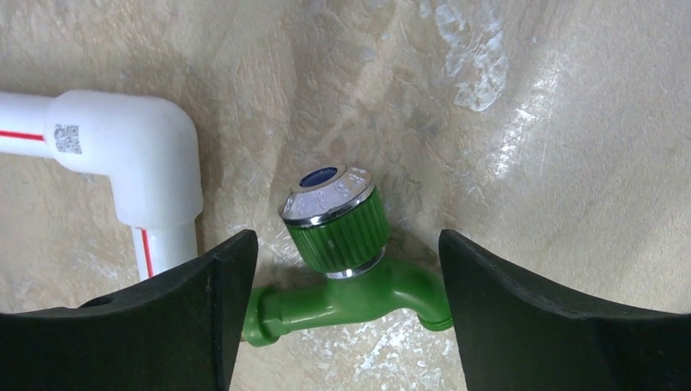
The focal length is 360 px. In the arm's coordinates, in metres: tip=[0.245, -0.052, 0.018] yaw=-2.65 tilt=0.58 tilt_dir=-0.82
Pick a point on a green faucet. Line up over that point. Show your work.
Green faucet: at (332, 207)
Where the gripper would land: (348, 237)
Offset right in the image ≈ -0.002 m
Offset up in the image ≈ 0.022 m
Image right, in the arm's axes = (cos(yaw), sin(yaw)) = (cos(-2.65), sin(-2.65)) = (-0.882, -0.472)
Image up, in the arm's axes = (-sin(yaw), cos(yaw)) = (0.472, -0.882)
Move = offset right × image right + offset up × image up = -0.002 × (-0.882, -0.472) + 0.022 × (0.472, -0.882) = (0.012, -0.018) m
New position = tip + move = (0.245, -0.052) + (0.012, -0.018) = (0.257, -0.070) m
Length of the move = √(0.012² + (-0.018)²) = 0.022 m
Lined up already (within 0.02 m)? 0.022 ≥ 0.02, so no
